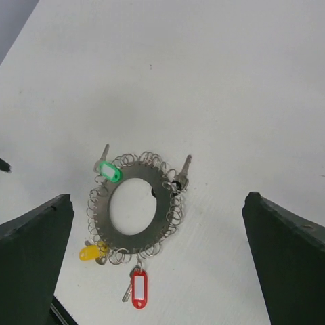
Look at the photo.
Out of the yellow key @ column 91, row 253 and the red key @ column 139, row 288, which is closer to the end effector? red key
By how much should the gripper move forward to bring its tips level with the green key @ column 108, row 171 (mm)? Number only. 216
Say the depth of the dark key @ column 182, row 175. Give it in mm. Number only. 420
